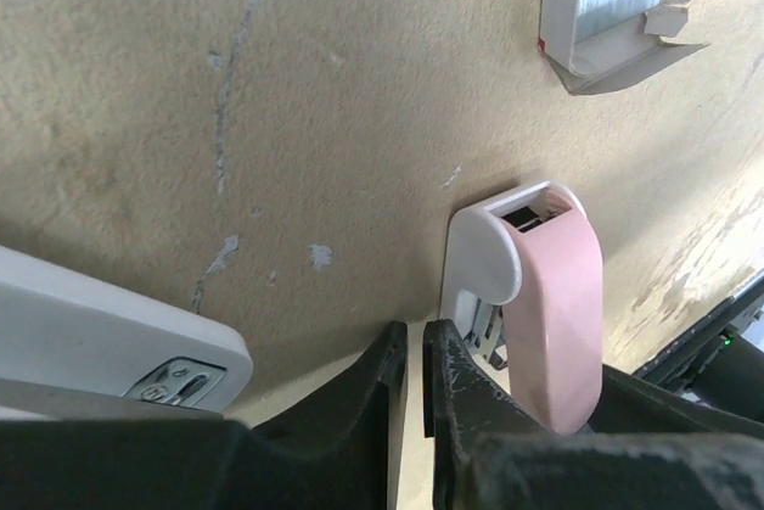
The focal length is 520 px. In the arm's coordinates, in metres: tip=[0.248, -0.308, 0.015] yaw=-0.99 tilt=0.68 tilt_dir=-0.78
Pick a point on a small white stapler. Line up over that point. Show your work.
Small white stapler: pixel (523, 273)
Spot straight below the gripper: (410, 317)
Gap right in the image ≈ 0.014 m
Gap up in the image ≈ 0.032 m
Image right, in the arm's axes = (cos(yaw), sin(yaw)) = (cos(-0.99), sin(-0.99)) = (0.549, -0.836)
Image up, in the arm's axes = (-sin(yaw), cos(yaw)) = (0.836, 0.549)
Move = gap right * image right + gap up * image up = 0.014 * (0.549, -0.836) + 0.032 * (0.836, 0.549) = (0.034, 0.006) m
New position = tip + move = (0.248, -0.308) + (0.034, 0.006) = (0.282, -0.302) m
Length of the move = sqrt(0.034^2 + 0.006^2) = 0.035 m
Lined up to begin with (within 0.02 m)? 0.035 >= 0.02, so no
